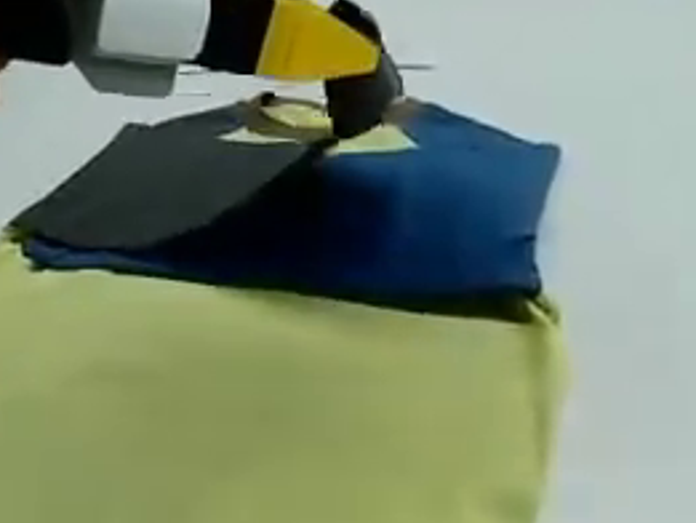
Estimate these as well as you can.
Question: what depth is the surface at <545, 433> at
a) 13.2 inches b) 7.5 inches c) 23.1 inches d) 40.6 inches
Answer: b

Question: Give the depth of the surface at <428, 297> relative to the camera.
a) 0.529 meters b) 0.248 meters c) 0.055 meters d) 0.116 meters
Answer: b

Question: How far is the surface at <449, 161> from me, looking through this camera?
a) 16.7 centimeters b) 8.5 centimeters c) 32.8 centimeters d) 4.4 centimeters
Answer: c

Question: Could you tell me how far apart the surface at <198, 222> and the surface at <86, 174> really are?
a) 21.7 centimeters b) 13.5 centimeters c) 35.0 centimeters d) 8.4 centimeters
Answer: b

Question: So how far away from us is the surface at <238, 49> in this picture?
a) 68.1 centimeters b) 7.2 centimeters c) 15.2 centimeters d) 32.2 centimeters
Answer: c

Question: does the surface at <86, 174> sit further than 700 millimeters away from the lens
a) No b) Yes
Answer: a

